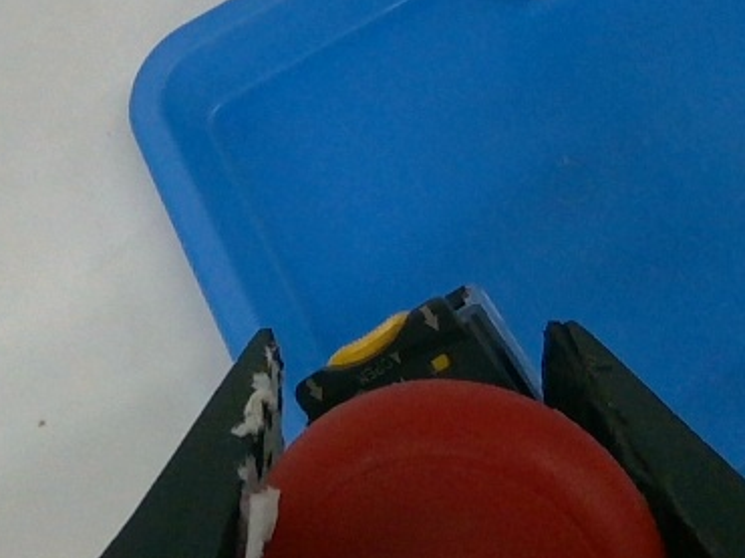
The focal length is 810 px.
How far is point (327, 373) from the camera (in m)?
0.113
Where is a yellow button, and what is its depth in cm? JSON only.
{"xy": [361, 349], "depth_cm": 10.8}
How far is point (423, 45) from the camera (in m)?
0.344
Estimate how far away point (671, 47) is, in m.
0.322
